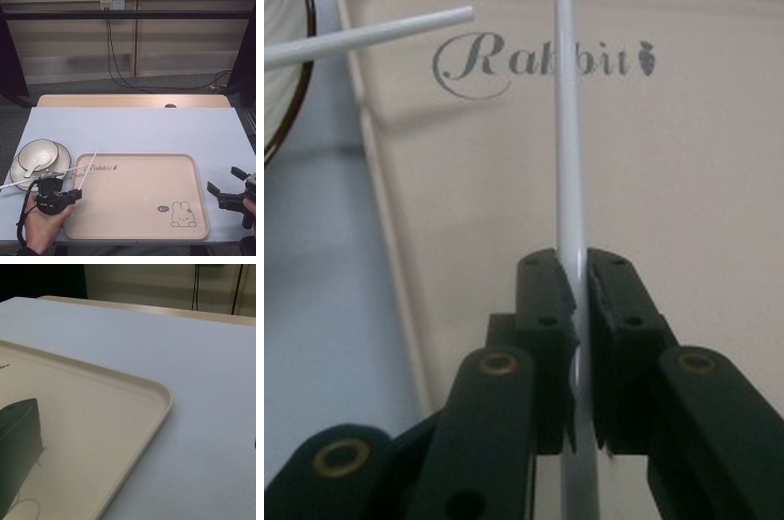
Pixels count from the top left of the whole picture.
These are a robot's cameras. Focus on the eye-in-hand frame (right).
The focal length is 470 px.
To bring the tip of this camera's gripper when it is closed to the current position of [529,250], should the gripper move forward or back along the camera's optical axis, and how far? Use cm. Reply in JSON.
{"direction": "forward", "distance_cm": 4.0}

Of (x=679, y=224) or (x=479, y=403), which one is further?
(x=679, y=224)

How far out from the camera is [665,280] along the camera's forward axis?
0.17 m

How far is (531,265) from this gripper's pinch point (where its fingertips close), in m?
0.01

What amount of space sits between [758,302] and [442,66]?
146 mm

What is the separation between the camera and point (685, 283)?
168 mm

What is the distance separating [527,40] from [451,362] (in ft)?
0.43

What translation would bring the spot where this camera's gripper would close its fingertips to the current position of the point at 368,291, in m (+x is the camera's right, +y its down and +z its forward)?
(-0.055, 0.002, 0.022)

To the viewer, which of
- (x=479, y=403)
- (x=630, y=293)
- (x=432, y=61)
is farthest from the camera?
(x=432, y=61)

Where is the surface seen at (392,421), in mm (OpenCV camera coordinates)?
(-35, 43, 125)

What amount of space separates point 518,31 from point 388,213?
99 mm

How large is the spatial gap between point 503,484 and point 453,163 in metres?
0.12

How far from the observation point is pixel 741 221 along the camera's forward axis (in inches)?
7.36

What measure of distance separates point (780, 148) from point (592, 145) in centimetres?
9.6

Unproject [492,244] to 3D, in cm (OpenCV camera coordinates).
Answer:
(-1.0, -0.5, 15.0)

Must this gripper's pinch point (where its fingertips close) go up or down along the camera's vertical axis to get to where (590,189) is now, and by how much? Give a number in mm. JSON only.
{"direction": "up", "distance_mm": 33}

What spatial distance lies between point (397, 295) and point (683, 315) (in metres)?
0.10

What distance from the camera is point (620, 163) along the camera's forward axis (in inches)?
7.01

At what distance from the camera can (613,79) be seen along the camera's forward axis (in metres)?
0.19

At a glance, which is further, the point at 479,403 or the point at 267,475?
the point at 267,475

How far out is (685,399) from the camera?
6.4cm

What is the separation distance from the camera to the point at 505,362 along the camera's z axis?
73mm

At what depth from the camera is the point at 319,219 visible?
0.453 feet

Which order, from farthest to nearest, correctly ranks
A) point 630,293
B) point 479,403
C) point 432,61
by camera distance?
point 432,61
point 630,293
point 479,403

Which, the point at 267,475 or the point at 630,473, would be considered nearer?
the point at 267,475

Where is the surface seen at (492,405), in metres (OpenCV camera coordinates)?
(-0.004, 0.020, 0.063)

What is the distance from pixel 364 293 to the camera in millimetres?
134
